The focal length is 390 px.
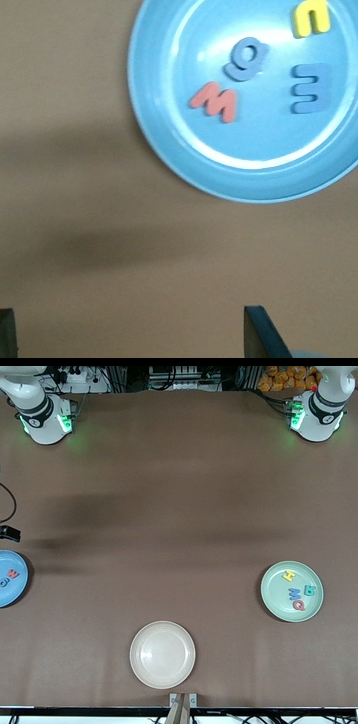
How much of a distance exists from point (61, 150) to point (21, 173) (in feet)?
0.13

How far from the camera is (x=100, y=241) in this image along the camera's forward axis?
0.33 m

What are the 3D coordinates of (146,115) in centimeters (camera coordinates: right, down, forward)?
(-2.4, -4.7, 28.7)

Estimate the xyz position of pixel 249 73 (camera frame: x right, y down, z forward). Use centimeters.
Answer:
(5.3, -8.0, 29.6)

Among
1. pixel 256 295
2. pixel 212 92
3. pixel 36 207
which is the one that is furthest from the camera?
pixel 256 295

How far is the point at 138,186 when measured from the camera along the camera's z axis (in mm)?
318

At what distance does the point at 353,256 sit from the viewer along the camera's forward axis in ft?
1.12

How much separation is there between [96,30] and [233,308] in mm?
260

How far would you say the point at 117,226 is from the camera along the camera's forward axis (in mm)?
325

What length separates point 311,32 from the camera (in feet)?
0.96

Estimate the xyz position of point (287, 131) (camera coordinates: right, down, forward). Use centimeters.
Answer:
(8.5, -3.7, 30.9)

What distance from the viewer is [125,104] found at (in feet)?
0.99

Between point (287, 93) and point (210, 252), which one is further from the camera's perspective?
point (210, 252)

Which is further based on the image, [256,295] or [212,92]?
[256,295]

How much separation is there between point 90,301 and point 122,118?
0.538 feet

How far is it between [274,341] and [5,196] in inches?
10.30

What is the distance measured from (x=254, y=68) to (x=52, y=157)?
6.84 inches

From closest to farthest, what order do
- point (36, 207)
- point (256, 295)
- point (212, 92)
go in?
1. point (212, 92)
2. point (36, 207)
3. point (256, 295)

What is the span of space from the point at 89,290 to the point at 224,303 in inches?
4.70

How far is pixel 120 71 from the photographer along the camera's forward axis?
0.30 m

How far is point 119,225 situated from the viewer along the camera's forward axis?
1.066 ft

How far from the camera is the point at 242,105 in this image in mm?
303
